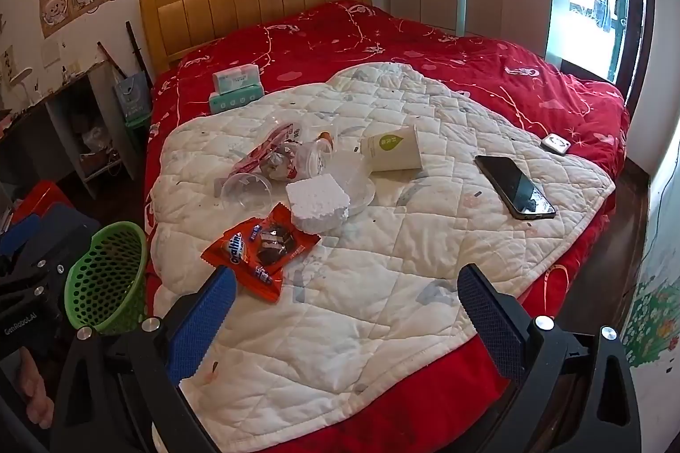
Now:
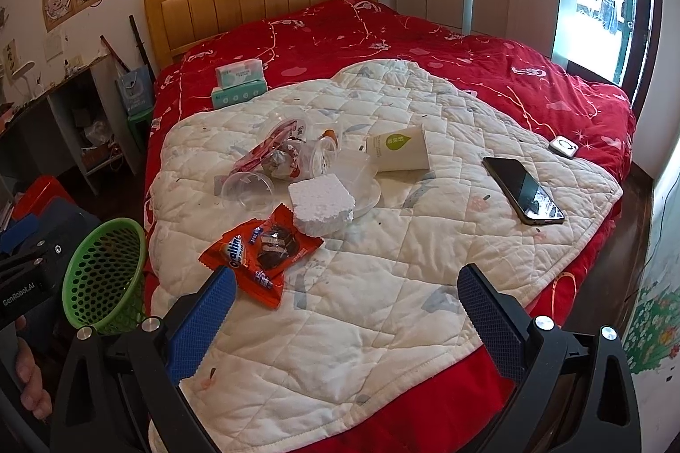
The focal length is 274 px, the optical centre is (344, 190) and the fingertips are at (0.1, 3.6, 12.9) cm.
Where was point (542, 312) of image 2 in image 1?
[538, 307]
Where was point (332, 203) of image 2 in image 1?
[328, 201]
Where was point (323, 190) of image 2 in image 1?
[319, 189]
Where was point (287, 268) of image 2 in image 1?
[286, 264]
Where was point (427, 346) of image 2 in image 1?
[421, 336]
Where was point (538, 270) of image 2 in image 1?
[529, 263]
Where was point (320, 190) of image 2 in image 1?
[316, 189]
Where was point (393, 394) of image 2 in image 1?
[389, 382]
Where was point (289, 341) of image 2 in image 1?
[288, 333]
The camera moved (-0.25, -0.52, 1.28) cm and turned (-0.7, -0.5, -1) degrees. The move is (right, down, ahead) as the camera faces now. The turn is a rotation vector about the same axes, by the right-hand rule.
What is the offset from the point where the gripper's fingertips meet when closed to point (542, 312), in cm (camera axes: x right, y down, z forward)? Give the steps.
Same point in image 1: (538, 307)
Lens distortion: too large to triangulate
Depth ≈ 19.9 cm
Right of the camera ≈ 19.7 cm
Down from the camera ≈ 12.1 cm
Offset = (right, down, depth) - fingertips = (19.7, 12.1, 19.9) - (0.1, 3.6, 12.9) = (19.6, 8.5, 7.0) cm
Is that point where the fingertips would close? no
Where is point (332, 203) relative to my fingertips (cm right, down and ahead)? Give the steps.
Same point in image 1: (328, 201)
Lens distortion: small
With the camera's turn undone = (328, 201) rotated by (0.7, 0.5, 1) degrees = (330, 197)
Shift in y = 197 - 203 = -6 px, too small to triangulate
Depth ≈ 27.9 cm
Right of the camera = (x - centre x) × depth / focal length = (332 - 344) × 27.9 / 274 = -1.2 cm
Down from the camera = (y - centre y) × depth / focal length = (203 - 190) × 27.9 / 274 = 1.3 cm
Offset = (right, down, depth) - fingertips = (-1.2, 1.3, 27.9) - (0.1, 3.6, 12.9) = (-1.3, -2.3, 15.0) cm
Is that point where the fingertips would close? no
